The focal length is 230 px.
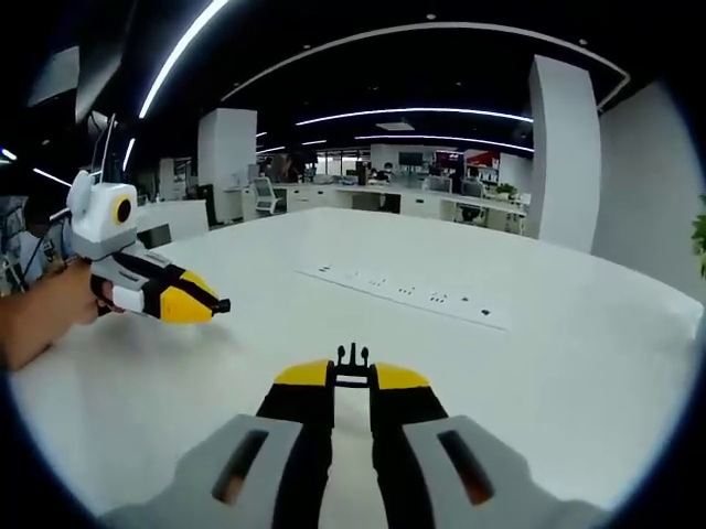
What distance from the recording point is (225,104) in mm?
3339

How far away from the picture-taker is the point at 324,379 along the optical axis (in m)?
0.09

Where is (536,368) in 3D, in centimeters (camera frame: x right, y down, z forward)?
(16.2, 9.2, 13.9)

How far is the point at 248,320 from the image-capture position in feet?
0.72

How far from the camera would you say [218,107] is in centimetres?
334.0

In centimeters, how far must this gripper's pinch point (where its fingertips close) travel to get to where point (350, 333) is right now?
8.0

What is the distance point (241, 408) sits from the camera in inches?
4.76

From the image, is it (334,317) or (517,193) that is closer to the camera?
(334,317)

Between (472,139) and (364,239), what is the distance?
5.09 metres

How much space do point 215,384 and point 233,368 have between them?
0.069 feet

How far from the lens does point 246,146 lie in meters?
4.04

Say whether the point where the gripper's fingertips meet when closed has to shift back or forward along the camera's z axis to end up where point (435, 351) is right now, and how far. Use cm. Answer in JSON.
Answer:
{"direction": "forward", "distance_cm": 5.2}

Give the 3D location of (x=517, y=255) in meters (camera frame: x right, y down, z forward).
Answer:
(0.371, -0.019, 0.422)

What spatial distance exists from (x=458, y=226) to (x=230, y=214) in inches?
176.70

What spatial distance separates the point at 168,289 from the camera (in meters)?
0.15

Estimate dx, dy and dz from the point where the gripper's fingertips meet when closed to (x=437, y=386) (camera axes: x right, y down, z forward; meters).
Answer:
(0.051, 0.034, 0.016)

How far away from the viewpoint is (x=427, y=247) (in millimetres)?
455

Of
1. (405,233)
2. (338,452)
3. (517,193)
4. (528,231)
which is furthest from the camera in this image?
(517,193)

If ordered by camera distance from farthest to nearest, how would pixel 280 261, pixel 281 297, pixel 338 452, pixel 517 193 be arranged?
pixel 517 193
pixel 280 261
pixel 281 297
pixel 338 452

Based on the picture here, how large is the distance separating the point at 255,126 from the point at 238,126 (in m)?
0.40

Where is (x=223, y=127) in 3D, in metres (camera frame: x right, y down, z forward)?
(-2.531, -2.704, 3.514)

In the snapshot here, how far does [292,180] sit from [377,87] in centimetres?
227.6

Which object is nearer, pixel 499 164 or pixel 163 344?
pixel 163 344

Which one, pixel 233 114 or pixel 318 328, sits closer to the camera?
pixel 318 328

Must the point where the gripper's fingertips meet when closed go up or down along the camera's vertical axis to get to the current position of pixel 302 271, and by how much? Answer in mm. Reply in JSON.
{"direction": "up", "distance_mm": 44}

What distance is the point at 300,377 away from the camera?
0.09 meters

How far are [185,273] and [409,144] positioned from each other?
5117mm
